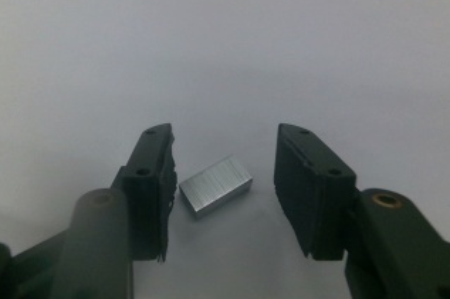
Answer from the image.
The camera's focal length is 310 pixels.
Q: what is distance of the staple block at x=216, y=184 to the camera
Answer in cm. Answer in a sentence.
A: From the viewpoint of this photo, the staple block at x=216, y=184 is 10.9 centimeters away.
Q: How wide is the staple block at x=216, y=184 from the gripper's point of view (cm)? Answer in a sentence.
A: The staple block at x=216, y=184 measures 1.3 centimeters across.
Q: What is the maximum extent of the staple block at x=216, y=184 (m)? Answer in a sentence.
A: Physically, the staple block at x=216, y=184 is about 0.025 meters in length.
